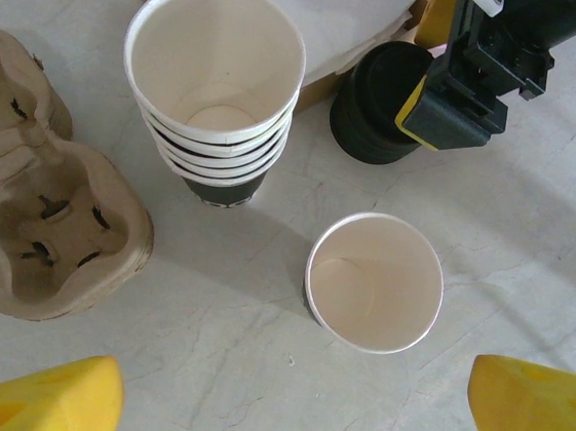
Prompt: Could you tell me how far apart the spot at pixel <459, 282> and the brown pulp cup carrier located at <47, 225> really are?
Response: roughly 13.8 in

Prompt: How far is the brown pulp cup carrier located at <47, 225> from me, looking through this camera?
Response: 11.8 in or so.

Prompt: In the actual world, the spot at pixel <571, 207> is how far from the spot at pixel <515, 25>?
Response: 10.1 in

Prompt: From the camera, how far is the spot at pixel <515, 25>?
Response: Roughly 9.1 in.

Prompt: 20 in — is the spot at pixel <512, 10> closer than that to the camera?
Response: Yes

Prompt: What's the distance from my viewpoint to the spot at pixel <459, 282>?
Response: 14.6 in.

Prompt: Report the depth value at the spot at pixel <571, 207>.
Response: Somewhere near 16.0 in.

